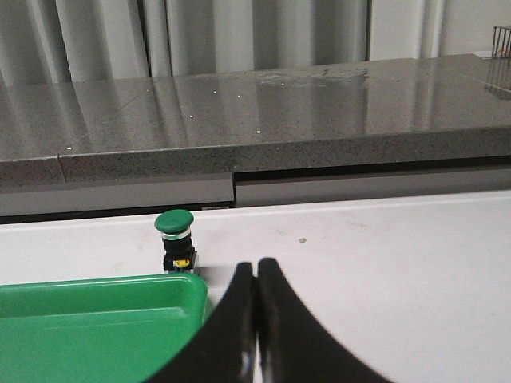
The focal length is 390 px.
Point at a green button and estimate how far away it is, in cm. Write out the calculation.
Pixel: (172, 221)
Edges: (154, 225), (193, 217)
Size in the image = √((193 − 154)² + (225 − 217)²) = 40 px
Physical size ≈ 3.8 cm
Depth = focal length × physical size ÷ size in the image = 390 × 3.8 ÷ 40 = 37.0 cm
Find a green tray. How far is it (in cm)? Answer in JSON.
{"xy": [112, 329], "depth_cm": 37.0}
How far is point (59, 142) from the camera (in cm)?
58.4
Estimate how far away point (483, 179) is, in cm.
55.6
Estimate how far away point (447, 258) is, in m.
0.432
